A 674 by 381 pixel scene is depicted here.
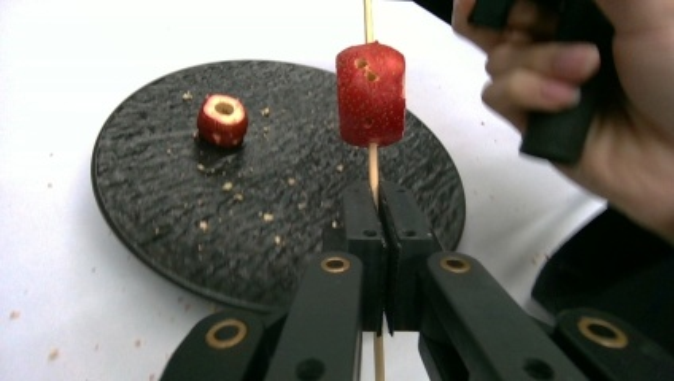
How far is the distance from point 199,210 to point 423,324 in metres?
0.13

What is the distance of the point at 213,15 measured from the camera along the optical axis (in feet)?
1.18

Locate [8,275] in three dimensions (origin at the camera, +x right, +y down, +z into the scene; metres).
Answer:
(-0.135, 0.035, 0.141)

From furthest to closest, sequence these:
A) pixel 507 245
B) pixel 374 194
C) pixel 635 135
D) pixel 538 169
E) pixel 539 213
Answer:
pixel 538 169 → pixel 539 213 → pixel 507 245 → pixel 635 135 → pixel 374 194

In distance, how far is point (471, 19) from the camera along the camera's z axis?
6.59 inches

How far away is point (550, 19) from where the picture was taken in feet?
0.51

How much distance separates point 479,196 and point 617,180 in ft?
0.36

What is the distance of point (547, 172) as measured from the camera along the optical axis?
29.9 centimetres

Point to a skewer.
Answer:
(374,167)

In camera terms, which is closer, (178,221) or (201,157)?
(178,221)

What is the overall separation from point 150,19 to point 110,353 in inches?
11.93

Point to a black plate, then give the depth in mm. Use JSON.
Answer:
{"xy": [159, 230], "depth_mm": 150}

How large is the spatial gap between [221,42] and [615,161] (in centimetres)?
31.3

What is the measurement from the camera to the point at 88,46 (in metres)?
0.27

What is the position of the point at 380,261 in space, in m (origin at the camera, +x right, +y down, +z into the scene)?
(0.010, 0.016, 0.080)

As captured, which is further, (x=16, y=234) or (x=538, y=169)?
(x=538, y=169)

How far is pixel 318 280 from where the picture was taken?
0.220ft

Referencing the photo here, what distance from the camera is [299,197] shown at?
197 mm

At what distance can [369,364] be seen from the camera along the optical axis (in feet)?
0.49
